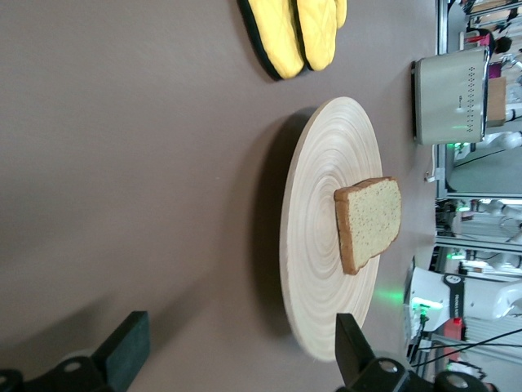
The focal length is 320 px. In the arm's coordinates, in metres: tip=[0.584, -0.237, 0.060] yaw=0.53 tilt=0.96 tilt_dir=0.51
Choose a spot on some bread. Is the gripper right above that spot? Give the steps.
Bread: at (367, 206)
Where the gripper would land: (163, 292)
Gap right in the picture: about 0.292 m
Gap up in the picture: about 0.024 m
Picture right, in the arm's axes = (cos(yaw), sin(yaw)) = (cos(0.53), sin(0.53)) = (0.863, 0.506)
Picture up, in the arm's axes = (-sin(yaw), cos(yaw)) = (-0.506, 0.863)
Move = gap right * picture right + gap up * picture up = 0.292 * (0.863, 0.506) + 0.024 * (-0.506, 0.863) = (0.240, 0.168) m
Goal = tip + move = (0.584, -0.237) + (0.240, 0.168) = (0.824, -0.069) m
Length of the move = sqrt(0.240^2 + 0.168^2) = 0.293 m
Lined up (within 0.02 m)? 0.293 >= 0.02, so no
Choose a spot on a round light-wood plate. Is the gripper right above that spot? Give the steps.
Round light-wood plate: at (336, 155)
Where the gripper would land: (163, 292)
Gap right in the picture: about 0.234 m
Gap up in the picture: about 0.089 m
Picture right, in the arm's axes = (cos(yaw), sin(yaw)) = (cos(0.53), sin(0.53)) = (0.863, 0.506)
Picture up, in the arm's axes = (-sin(yaw), cos(yaw)) = (-0.506, 0.863)
Move = gap right * picture right + gap up * picture up = 0.234 * (0.863, 0.506) + 0.089 * (-0.506, 0.863) = (0.157, 0.195) m
Goal = tip + move = (0.584, -0.237) + (0.157, 0.195) = (0.741, -0.042) m
Length of the move = sqrt(0.157^2 + 0.195^2) = 0.250 m
Lined up (within 0.02 m)? 0.250 >= 0.02, so no
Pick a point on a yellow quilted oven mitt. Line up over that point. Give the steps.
Yellow quilted oven mitt: at (269, 18)
Where the gripper would land: (163, 292)
Gap right in the picture: about 0.105 m
Gap up in the picture: about 0.198 m
Picture right, in the arm's axes = (cos(yaw), sin(yaw)) = (cos(0.53), sin(0.53)) = (0.863, 0.506)
Picture up, in the arm's axes = (-sin(yaw), cos(yaw)) = (-0.506, 0.863)
Move = gap right * picture right + gap up * picture up = 0.105 * (0.863, 0.506) + 0.198 * (-0.506, 0.863) = (-0.010, 0.224) m
Goal = tip + move = (0.584, -0.237) + (-0.010, 0.224) = (0.574, -0.013) m
Length of the move = sqrt((-0.010)^2 + 0.224^2) = 0.224 m
Lined up to begin with (within 0.02 m)? 0.224 >= 0.02, so no
